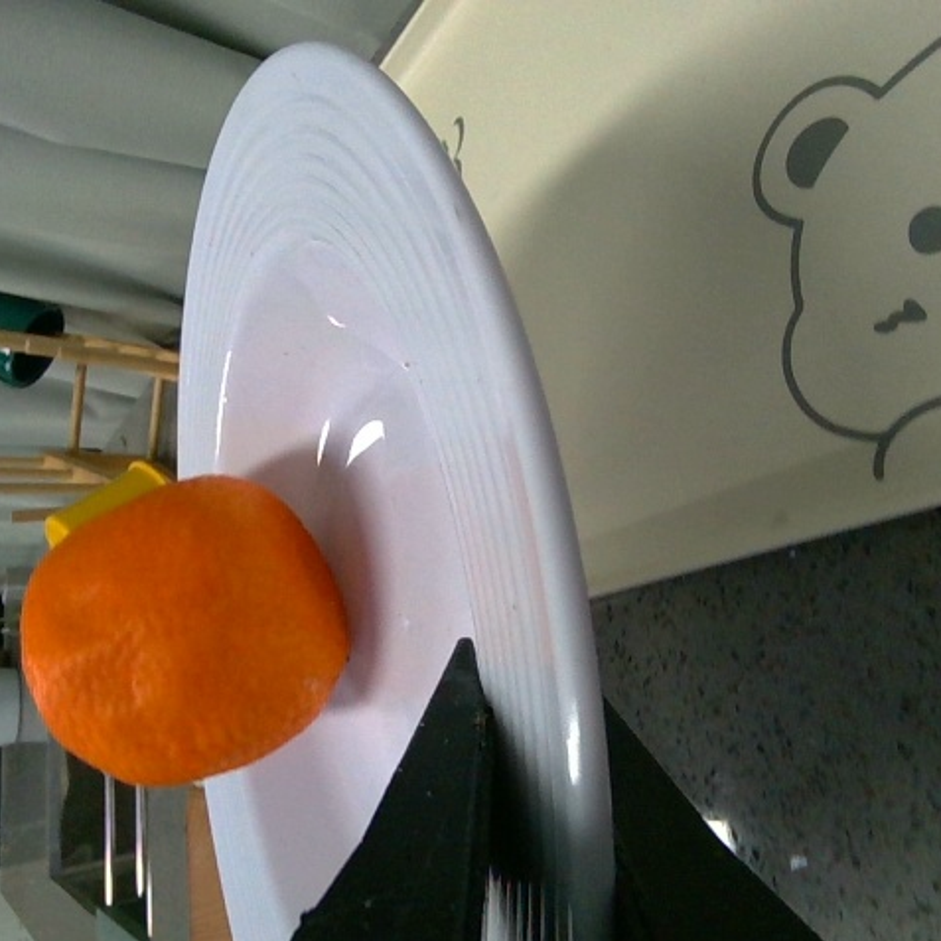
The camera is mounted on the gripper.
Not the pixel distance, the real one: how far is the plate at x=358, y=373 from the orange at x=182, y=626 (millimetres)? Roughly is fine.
About 62mm
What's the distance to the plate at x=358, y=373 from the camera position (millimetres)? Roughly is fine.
About 165mm
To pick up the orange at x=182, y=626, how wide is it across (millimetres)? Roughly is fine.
About 63mm
